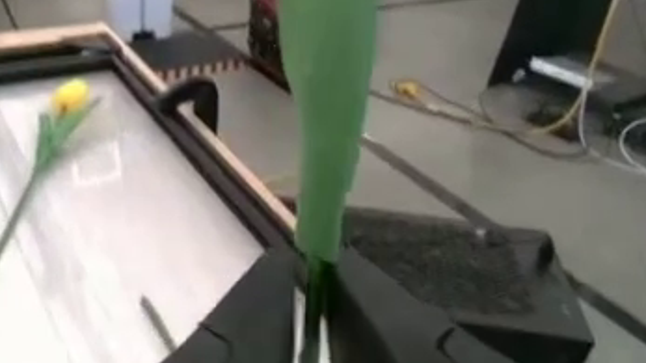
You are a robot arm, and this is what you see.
Which of the spot at 471,136 and the spot at 175,136 is at the greater distance from the camera? Return JSON.
Answer: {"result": "spot at 471,136"}
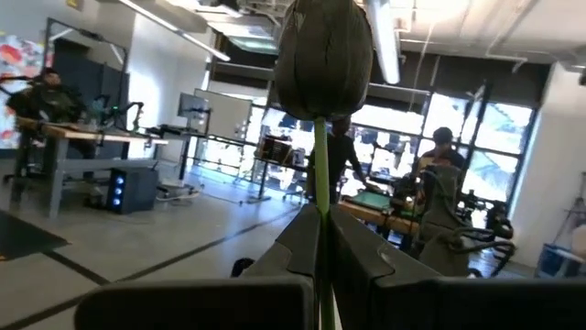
Which of the spot at 97,22 and the spot at 42,264 is at the greater distance from the camera? Return JSON.
Answer: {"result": "spot at 97,22"}
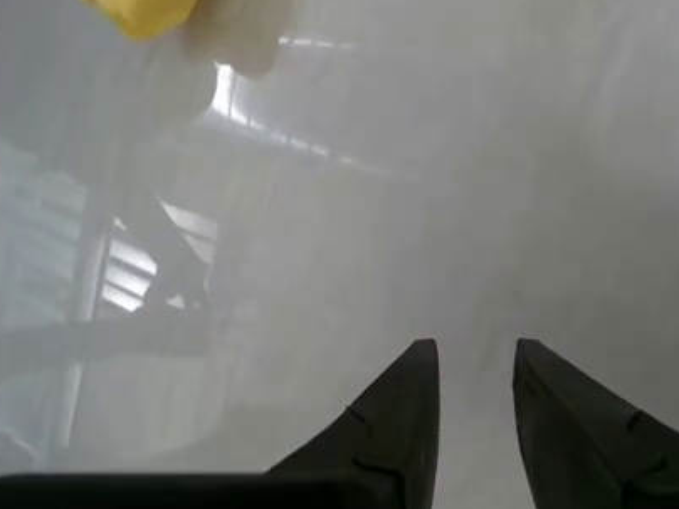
Which of the spot at 14,414 and the spot at 494,503 is at the greater distance from the camera? Return JSON.
Answer: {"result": "spot at 14,414"}
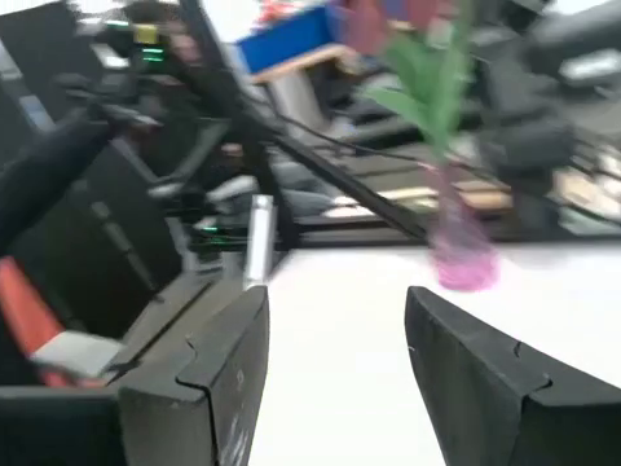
Which of the spot at 516,170 and the spot at 113,325 is at the greater distance from the camera? Return JSON.
Answer: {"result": "spot at 113,325"}
